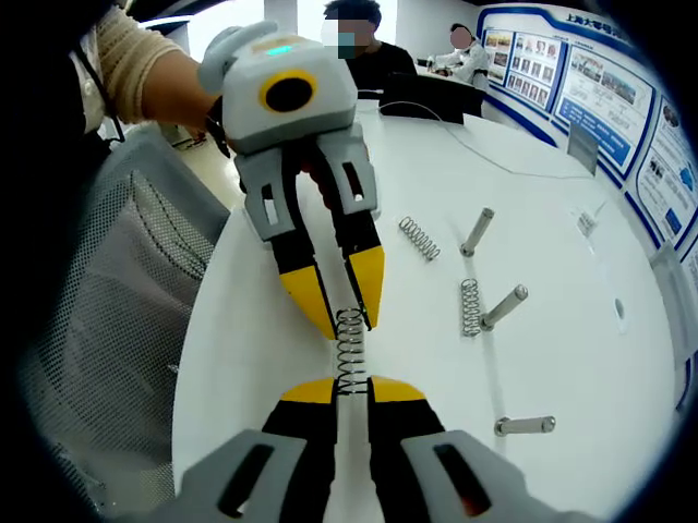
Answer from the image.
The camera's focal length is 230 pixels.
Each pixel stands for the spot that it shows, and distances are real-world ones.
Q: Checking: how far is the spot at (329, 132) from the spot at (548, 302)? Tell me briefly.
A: I get 26.9 centimeters.
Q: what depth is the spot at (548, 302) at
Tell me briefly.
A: Somewhere near 18.7 centimeters.
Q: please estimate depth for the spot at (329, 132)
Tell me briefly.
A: Approximately 12.7 centimeters.
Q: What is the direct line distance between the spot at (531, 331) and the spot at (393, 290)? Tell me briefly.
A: Approximately 14.9 centimeters.
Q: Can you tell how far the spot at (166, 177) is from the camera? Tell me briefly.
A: That's 17.1 centimeters.
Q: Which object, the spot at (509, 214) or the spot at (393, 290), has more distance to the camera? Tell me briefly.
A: the spot at (509, 214)
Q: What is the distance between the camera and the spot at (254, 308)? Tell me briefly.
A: It's 18.2 centimeters away.
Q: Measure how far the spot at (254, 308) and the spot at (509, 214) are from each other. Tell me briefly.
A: approx 33.7 centimeters
